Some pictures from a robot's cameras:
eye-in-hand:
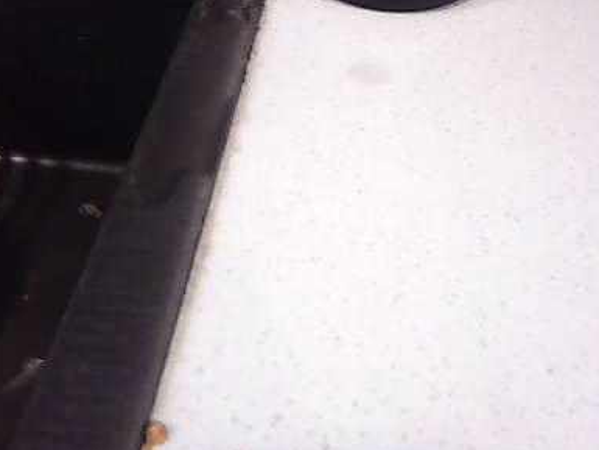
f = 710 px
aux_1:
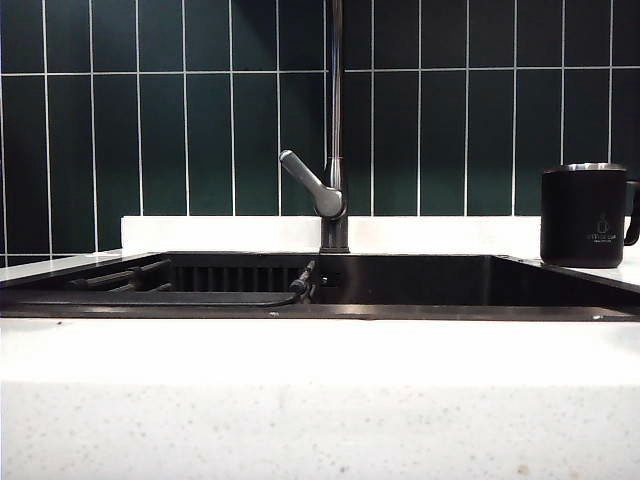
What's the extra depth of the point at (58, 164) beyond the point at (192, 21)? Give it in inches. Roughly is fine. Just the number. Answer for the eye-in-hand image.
9

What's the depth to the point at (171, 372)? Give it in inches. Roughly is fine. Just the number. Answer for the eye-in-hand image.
6

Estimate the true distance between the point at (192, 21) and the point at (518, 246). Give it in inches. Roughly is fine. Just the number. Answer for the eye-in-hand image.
5

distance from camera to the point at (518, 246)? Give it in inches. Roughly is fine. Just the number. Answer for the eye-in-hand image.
7

